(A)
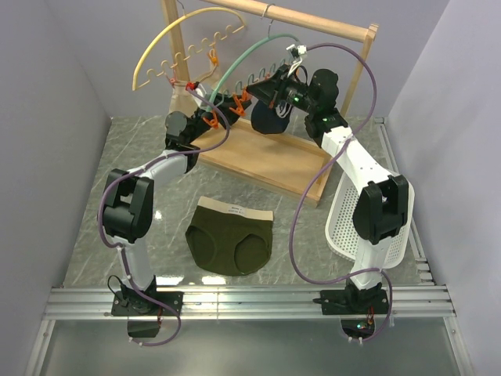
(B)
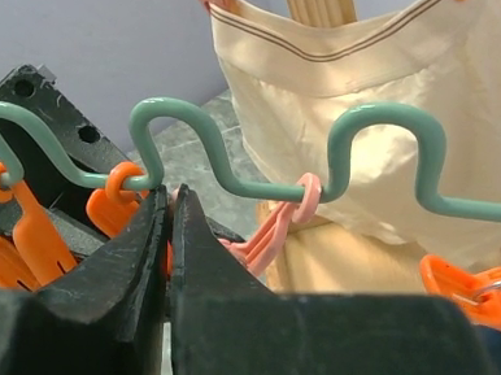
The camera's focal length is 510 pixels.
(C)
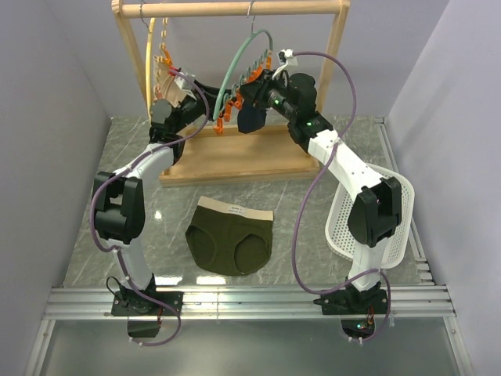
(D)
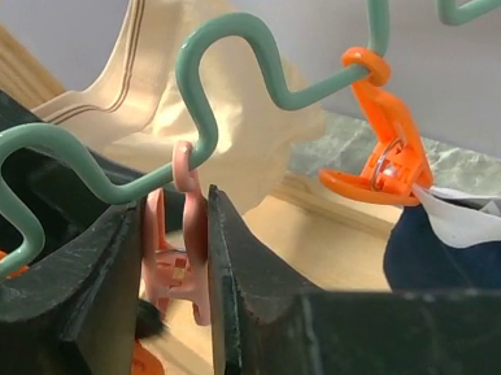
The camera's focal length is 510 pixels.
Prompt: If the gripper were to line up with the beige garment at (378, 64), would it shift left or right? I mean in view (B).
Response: Right

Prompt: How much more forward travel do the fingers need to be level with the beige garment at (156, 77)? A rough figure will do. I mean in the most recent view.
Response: 180mm

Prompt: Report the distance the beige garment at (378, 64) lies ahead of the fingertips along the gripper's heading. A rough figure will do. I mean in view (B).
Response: 179mm

